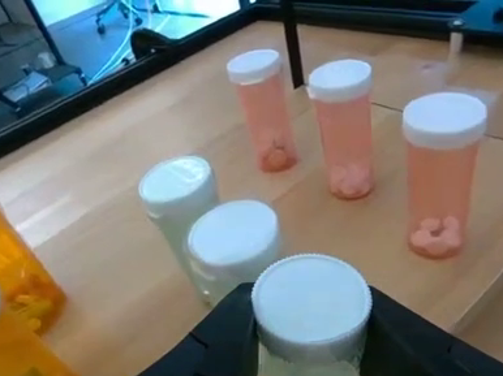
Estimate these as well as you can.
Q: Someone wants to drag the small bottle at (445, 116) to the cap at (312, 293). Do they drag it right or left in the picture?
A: left
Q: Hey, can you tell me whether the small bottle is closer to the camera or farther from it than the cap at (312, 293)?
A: farther
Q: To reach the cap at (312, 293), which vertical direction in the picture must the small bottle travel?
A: down
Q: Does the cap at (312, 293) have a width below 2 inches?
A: yes
